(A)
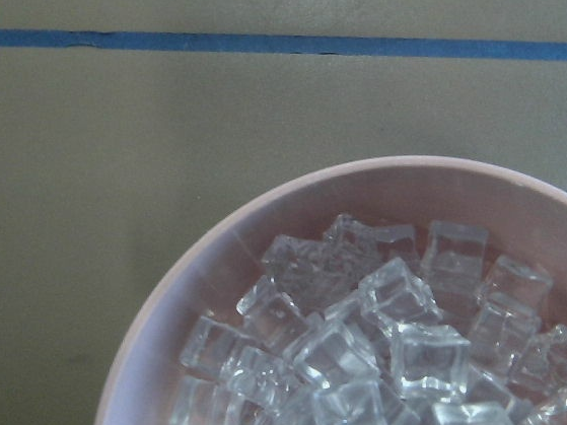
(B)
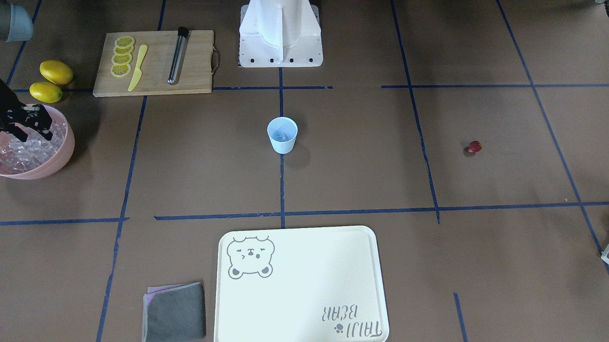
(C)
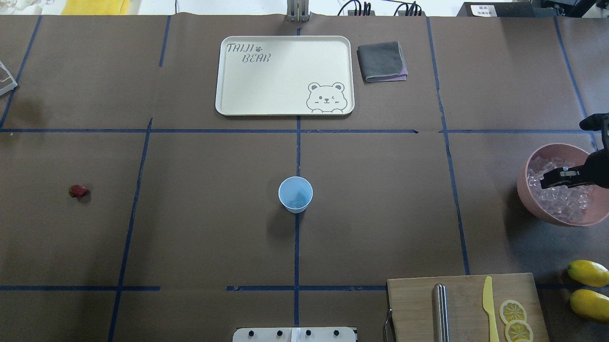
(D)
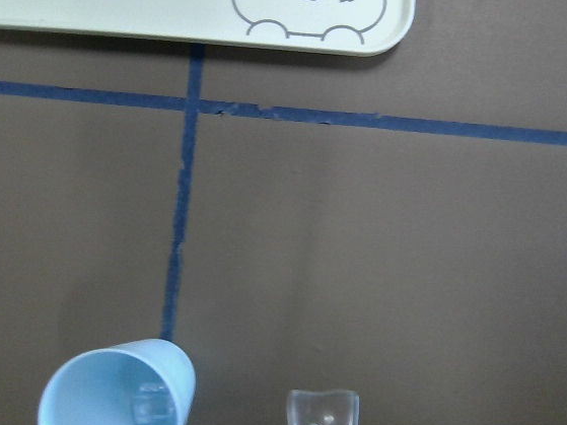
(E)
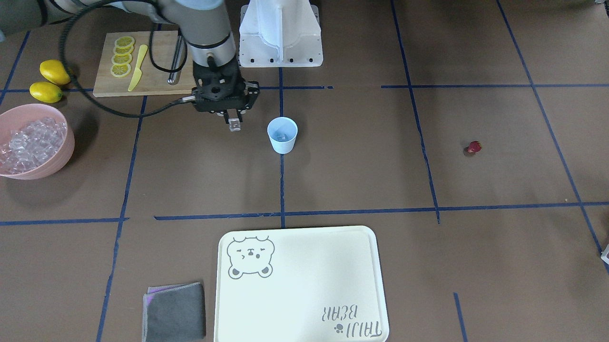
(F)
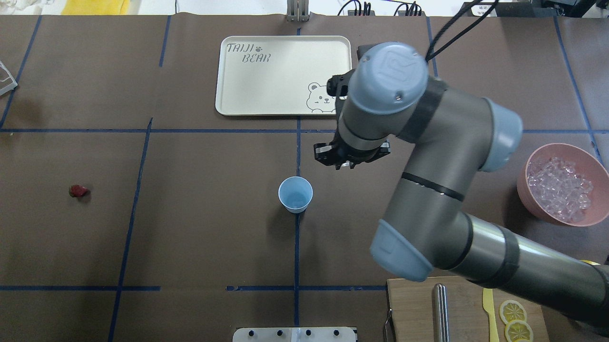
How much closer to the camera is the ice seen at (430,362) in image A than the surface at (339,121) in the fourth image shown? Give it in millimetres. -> 166 millimeters.
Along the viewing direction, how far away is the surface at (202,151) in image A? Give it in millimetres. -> 254 millimeters.
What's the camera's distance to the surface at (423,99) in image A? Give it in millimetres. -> 253 millimeters.
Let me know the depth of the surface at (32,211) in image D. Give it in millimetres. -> 343 millimeters.
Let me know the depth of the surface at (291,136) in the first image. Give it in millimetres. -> 253 millimeters.
